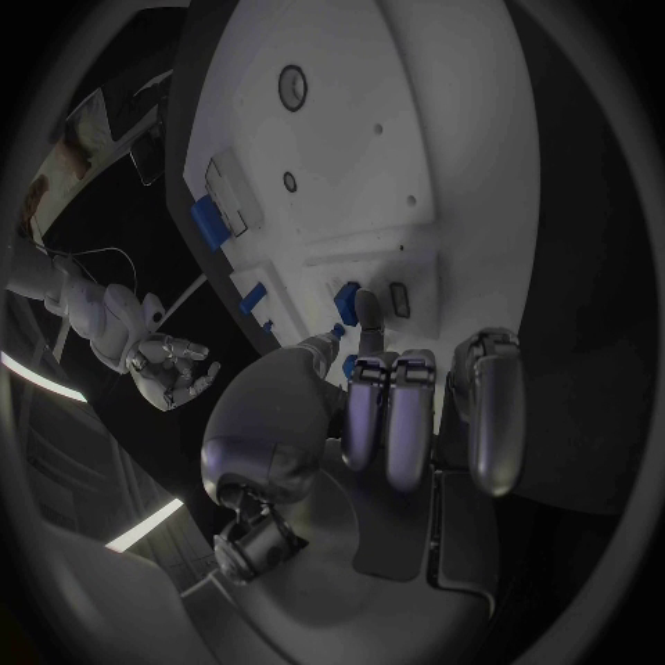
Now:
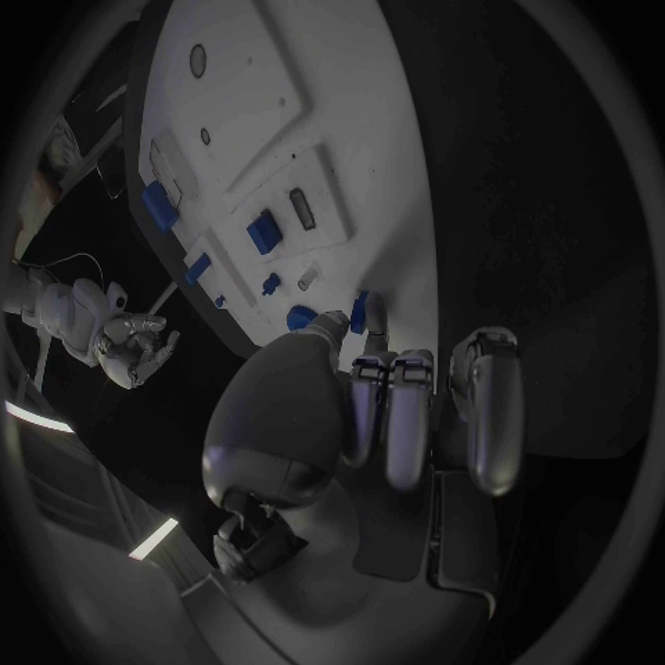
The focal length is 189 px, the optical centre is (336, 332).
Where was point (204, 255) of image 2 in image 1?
[260, 285]
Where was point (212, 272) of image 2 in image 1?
[266, 301]
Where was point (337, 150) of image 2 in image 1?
[450, 264]
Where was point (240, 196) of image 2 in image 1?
[321, 252]
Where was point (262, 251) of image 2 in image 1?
[348, 325]
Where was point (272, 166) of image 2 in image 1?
[371, 245]
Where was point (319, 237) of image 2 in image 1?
[410, 328]
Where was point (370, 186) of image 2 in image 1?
[470, 304]
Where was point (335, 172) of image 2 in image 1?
[442, 281]
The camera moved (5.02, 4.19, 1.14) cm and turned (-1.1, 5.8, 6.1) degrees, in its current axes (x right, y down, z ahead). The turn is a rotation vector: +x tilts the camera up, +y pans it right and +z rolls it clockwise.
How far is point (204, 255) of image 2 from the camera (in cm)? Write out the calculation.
In image 1: (260, 285)
Lens distortion: too large to triangulate
Depth by eye ≈ 20.6 cm
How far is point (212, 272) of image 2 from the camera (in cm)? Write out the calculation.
In image 1: (266, 301)
Lens distortion: too large to triangulate
Depth by eye ≈ 23.6 cm
